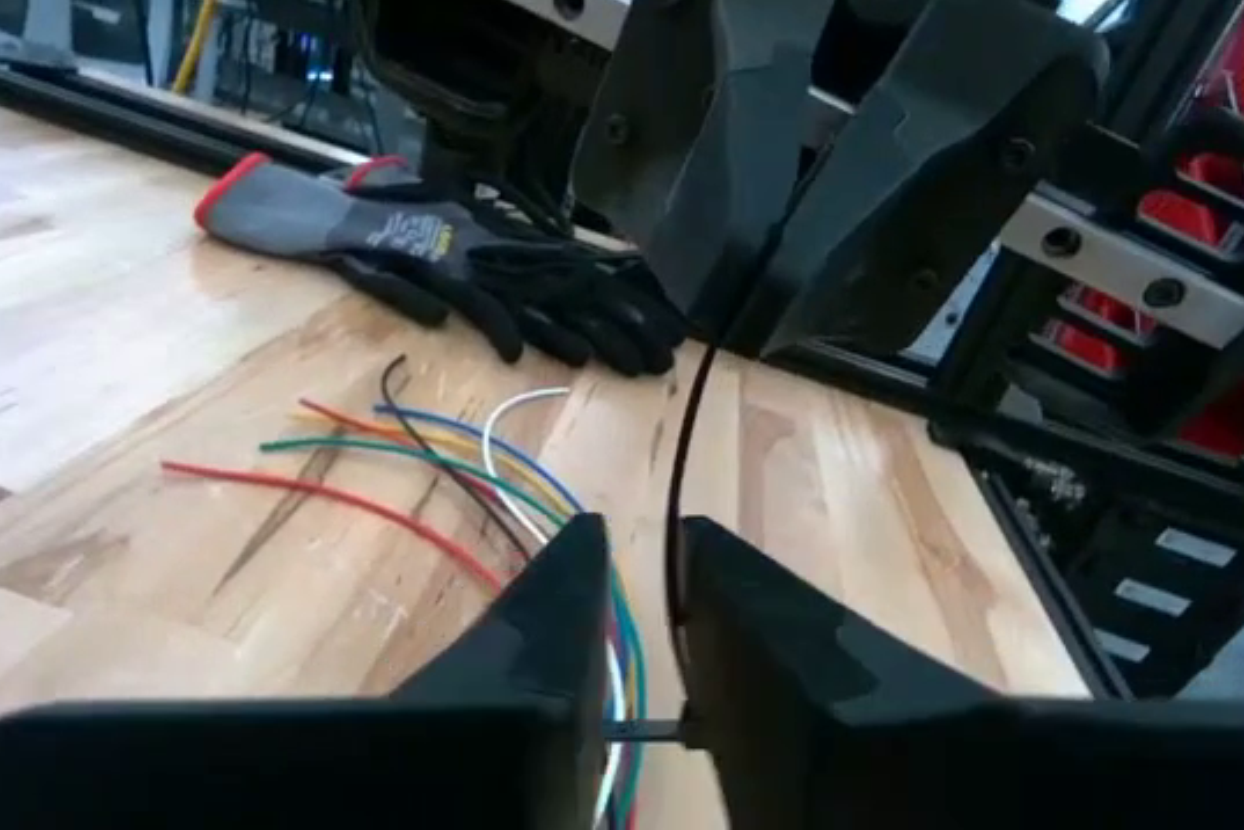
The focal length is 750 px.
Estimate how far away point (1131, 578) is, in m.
0.51
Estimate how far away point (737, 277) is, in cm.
8.3
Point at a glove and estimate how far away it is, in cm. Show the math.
Position in the image: (422, 249)
Opposite edges: (233, 171), (674, 349)
Span in the image = √((674 − 233)² + (349 − 171)²) = 476 px
Actual span ≈ 27.2 cm
Distance = focal length × actual span ÷ span in the image = 750 × 27.2 ÷ 476 = 42.9 cm
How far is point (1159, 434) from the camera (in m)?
0.15
